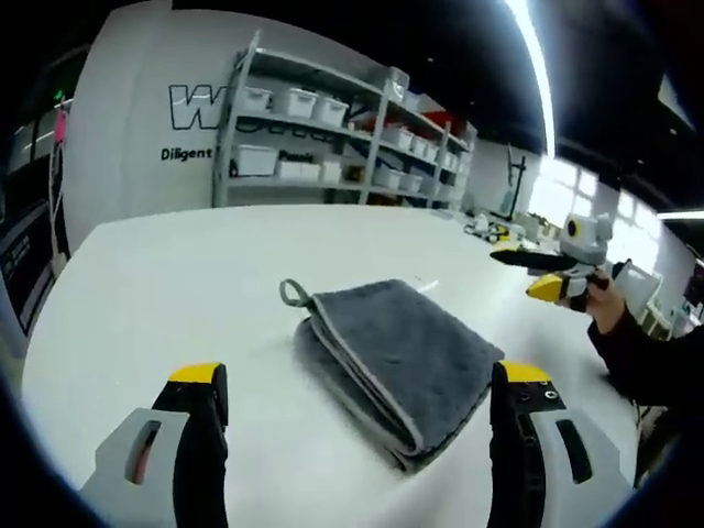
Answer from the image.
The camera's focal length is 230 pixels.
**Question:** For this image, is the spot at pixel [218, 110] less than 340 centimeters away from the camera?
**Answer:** yep

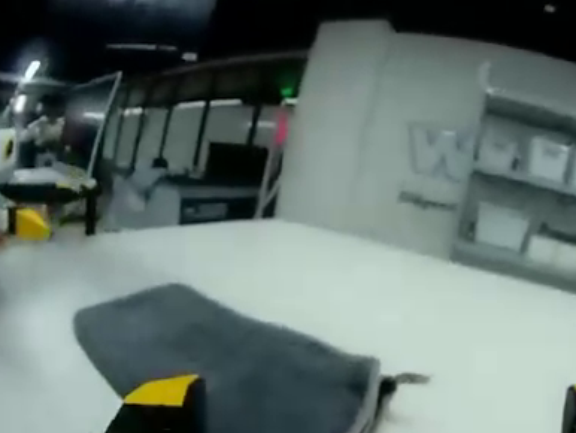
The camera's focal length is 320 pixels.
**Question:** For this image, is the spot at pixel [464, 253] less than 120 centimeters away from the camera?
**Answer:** nope

